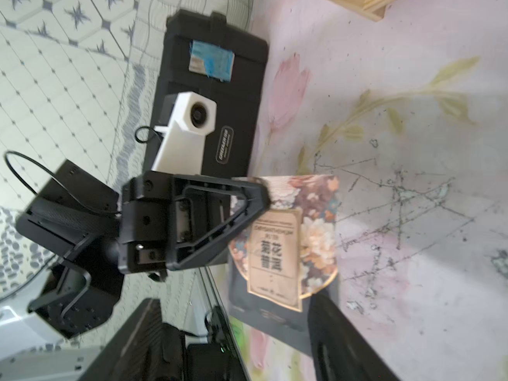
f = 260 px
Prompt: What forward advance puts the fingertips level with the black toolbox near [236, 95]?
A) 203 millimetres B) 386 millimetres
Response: B

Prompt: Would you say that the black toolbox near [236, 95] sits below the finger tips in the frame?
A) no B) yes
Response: A

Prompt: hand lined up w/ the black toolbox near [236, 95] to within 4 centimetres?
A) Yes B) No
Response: A

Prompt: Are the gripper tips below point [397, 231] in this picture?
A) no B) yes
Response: B

